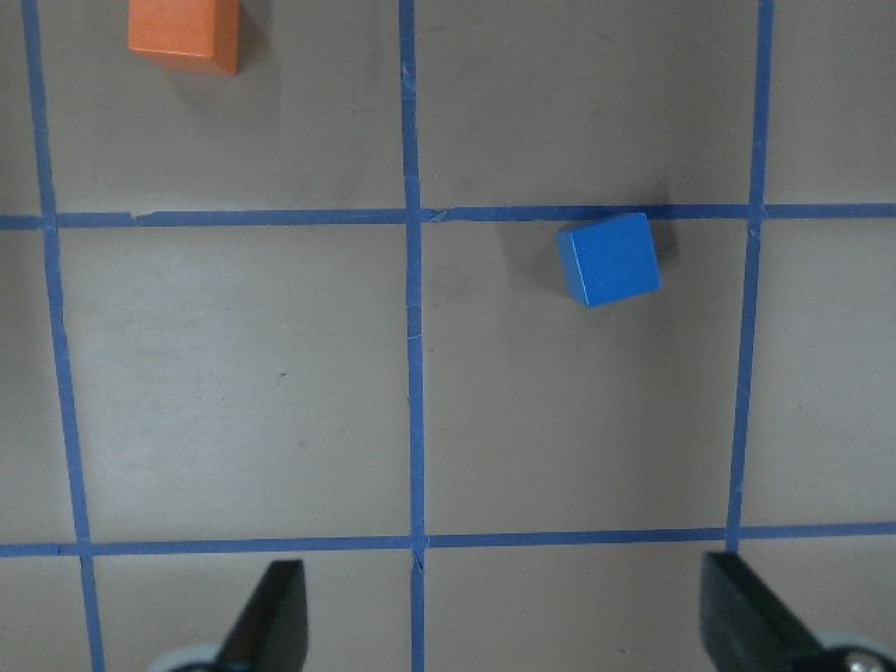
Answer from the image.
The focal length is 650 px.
Q1. Work out how far left or right the blue block located at (608, 255) is from the claw. (Unit: mm) Roughly is fine. Just the number. Count right as positive.
A1. +85

Q2. Would the blue block located at (608, 255) remain out ahead of the end effector after it moves 390 mm forward?
A2. no

Q3. Along the gripper frame's vertical axis, how far is the blue block located at (608, 255) from where the gripper points? (Unit: mm) Roughly is fine. Just the number. Use signs: + is down.
A3. -80

